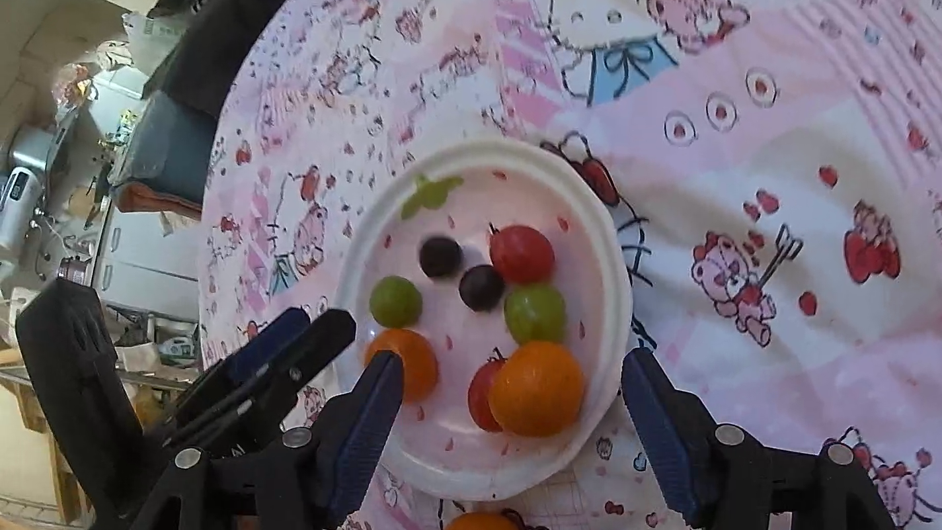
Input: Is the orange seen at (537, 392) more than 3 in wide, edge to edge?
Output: no
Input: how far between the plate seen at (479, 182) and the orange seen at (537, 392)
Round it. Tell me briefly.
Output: Best guess: 5 in.
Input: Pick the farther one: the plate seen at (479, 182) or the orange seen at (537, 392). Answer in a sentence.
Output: That would be the plate.
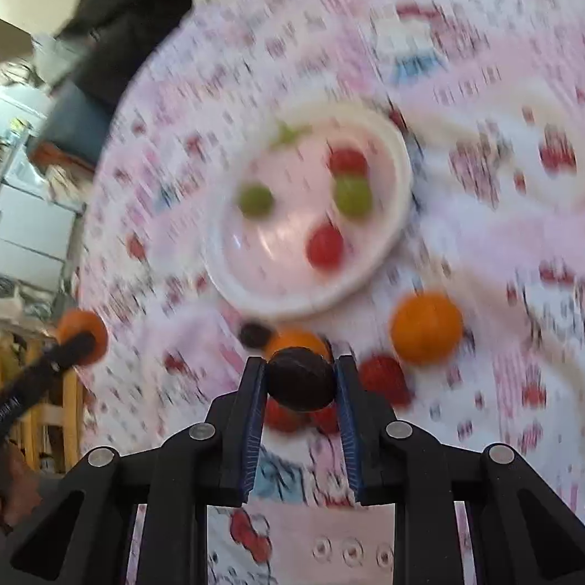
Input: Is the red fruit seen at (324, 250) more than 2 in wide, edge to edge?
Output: no
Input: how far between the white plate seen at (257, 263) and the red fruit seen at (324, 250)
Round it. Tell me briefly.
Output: Best guess: 3 in.
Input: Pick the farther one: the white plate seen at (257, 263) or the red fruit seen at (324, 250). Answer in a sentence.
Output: That would be the white plate.
